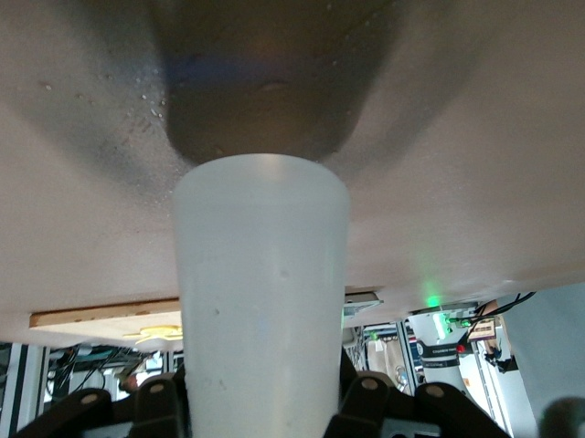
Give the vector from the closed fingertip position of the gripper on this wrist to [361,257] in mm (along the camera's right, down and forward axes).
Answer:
(78, -22, 194)

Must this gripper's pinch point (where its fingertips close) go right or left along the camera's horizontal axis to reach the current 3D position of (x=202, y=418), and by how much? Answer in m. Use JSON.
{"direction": "left", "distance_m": 0.020}

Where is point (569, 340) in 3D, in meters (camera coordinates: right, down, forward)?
(1.222, 0.536, 1.556)

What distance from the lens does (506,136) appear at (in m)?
0.162

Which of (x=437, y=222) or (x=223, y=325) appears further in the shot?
(x=437, y=222)

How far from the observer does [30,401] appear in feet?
1.753

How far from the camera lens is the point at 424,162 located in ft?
0.583

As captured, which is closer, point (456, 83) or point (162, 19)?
point (162, 19)

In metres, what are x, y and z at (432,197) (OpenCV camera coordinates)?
(0.088, -0.015, 0.225)

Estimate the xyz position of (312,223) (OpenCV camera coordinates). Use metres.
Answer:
(0.006, 0.001, 0.122)

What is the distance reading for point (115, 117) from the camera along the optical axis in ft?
0.389

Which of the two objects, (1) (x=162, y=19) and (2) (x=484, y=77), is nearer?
(1) (x=162, y=19)

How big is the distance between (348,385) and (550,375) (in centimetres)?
206.0

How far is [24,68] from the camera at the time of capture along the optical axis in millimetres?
96

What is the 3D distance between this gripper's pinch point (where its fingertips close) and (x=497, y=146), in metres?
0.146

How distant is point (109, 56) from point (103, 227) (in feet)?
0.443

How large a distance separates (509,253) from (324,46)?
0.429m

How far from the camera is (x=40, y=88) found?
0.103 meters

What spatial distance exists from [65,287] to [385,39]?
350 mm

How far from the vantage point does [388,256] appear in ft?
1.210

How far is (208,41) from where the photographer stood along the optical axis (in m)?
0.095

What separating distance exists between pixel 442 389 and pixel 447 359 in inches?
46.40

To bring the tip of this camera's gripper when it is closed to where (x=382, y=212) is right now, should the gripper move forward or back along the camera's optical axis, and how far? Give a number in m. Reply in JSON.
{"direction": "forward", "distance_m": 0.075}

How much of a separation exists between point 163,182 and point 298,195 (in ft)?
0.254

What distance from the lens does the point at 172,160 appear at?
0.147 meters

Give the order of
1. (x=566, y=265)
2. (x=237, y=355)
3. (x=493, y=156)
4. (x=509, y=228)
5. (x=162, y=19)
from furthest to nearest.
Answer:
(x=566, y=265), (x=509, y=228), (x=493, y=156), (x=237, y=355), (x=162, y=19)

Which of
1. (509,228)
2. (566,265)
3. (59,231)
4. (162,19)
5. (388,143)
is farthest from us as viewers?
(566,265)
